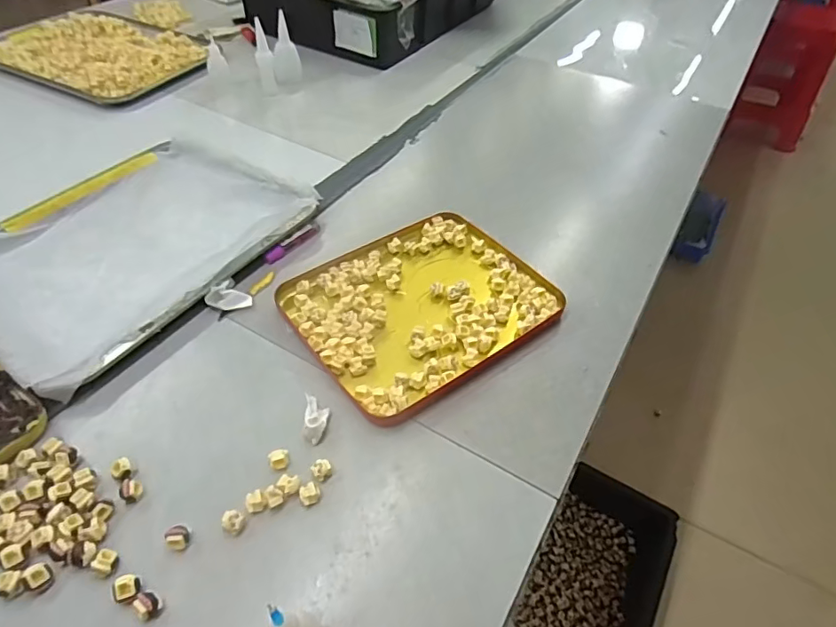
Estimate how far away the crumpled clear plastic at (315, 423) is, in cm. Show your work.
Endpoints: (315, 396), (312, 445)
True span ≈ 4.1 cm
Span in the image = √((315 − 312)² + (445 − 396)²) = 49 px
Focal length ≈ 530 px
Distance from the camera = focal length × true span ÷ span in the image = 530 × 4.1 ÷ 49 = 44.3 cm
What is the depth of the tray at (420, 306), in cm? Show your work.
Endpoints: (321, 366), (508, 248)
True span ≈ 22.9 cm
Span in the image = √((508 − 321)² + (366 − 248)²) = 221 px
Distance from the camera = focal length × true span ÷ span in the image = 530 × 22.9 ÷ 221 = 54.9 cm
